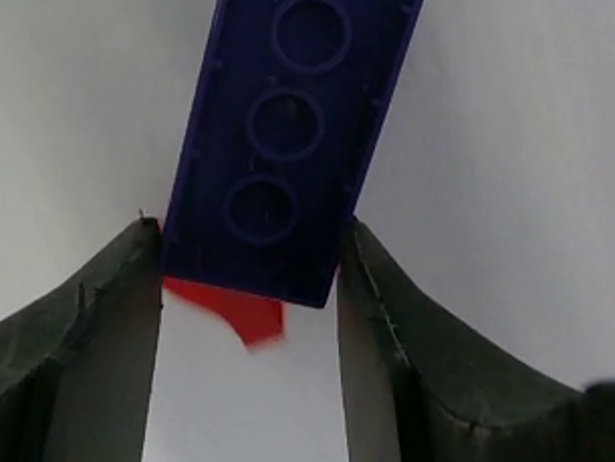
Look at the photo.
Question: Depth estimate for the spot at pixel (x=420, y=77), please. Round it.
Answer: 0.17 m

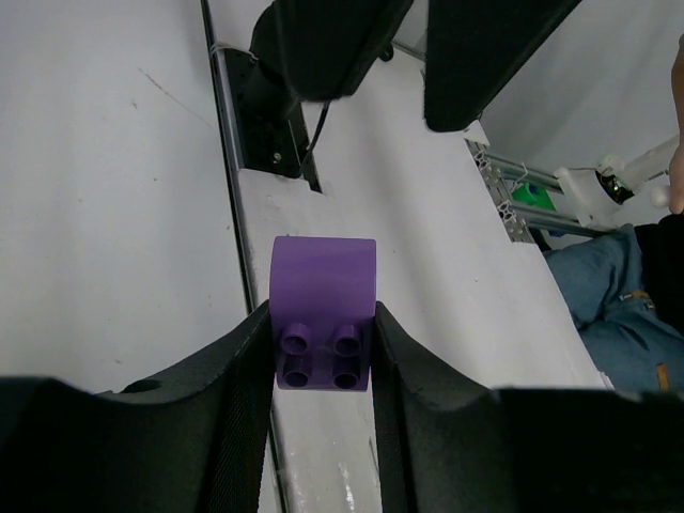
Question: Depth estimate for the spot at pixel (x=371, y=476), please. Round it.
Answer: 0.38 m

